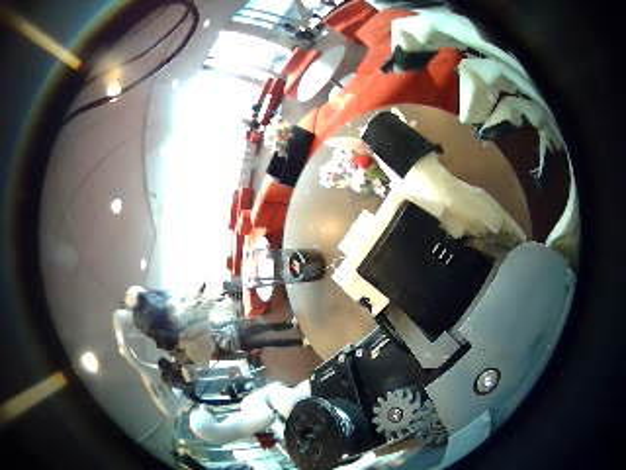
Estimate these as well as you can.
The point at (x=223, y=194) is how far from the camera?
14 feet
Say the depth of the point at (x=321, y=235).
2 feet
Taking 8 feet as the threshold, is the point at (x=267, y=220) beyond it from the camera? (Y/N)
N
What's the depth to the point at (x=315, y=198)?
2 feet
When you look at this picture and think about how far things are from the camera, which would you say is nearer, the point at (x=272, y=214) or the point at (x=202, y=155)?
The point at (x=272, y=214)
